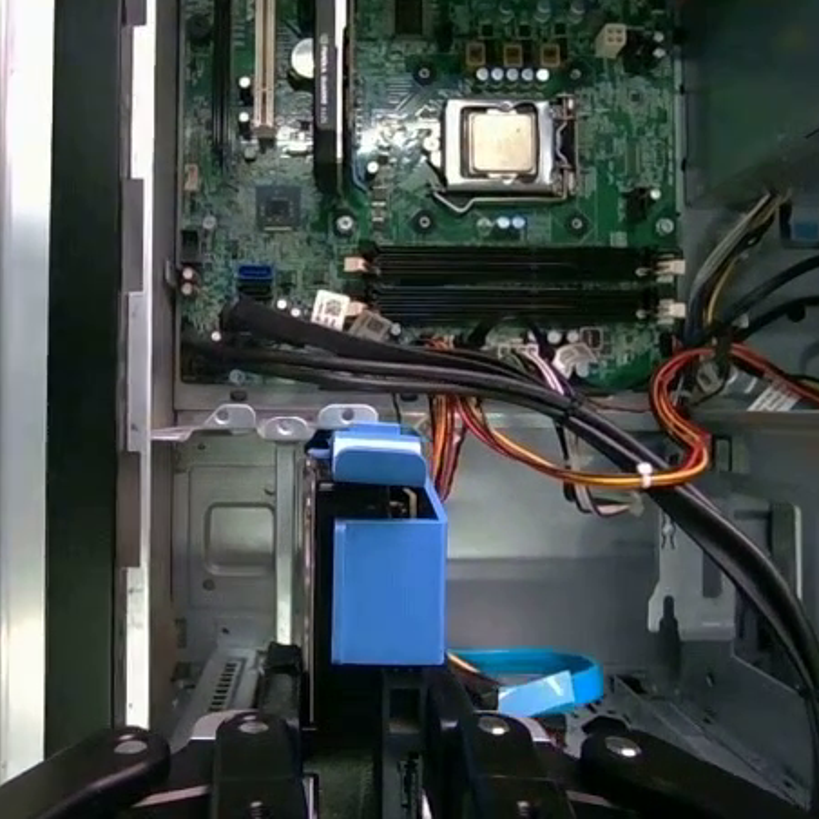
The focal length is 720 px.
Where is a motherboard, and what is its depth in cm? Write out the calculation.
Pixel: (428, 134)
Edge pixels: (180, 169), (676, 169)
Apparent size = 676 − 180 = 496 px
Real size ≈ 24.7 cm
Distance from the camera = focal length × real size / apparent size = 720 × 24.7 / 496 = 35.9 cm
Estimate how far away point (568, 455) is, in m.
0.302
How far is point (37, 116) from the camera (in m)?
0.374
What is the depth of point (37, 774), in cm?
9.4
